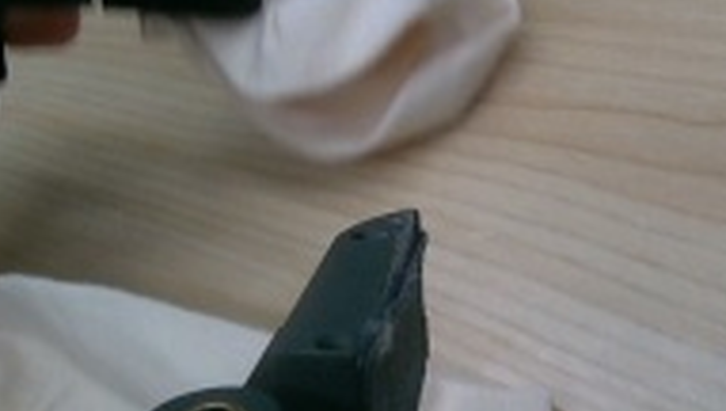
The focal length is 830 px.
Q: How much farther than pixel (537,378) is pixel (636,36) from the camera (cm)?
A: 5.2 cm
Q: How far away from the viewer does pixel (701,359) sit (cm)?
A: 15.3 cm
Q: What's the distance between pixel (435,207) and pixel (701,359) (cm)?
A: 8.3 cm
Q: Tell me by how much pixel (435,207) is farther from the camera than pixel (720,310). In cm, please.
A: 5.8 cm
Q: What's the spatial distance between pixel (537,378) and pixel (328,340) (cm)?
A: 10.6 cm
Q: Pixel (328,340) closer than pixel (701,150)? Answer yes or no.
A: yes
